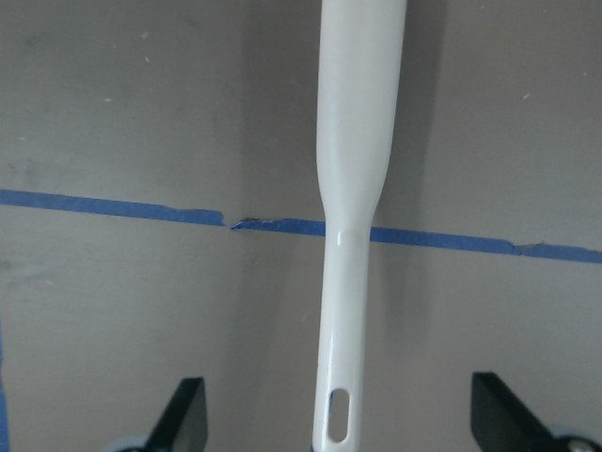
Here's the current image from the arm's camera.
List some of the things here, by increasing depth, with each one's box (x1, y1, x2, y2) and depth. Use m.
- white plastic spatula: [312, 0, 405, 452]; 0.204 m
- blue tape: [0, 189, 225, 226]; 0.274 m
- blue tape: [231, 218, 602, 264]; 0.283 m

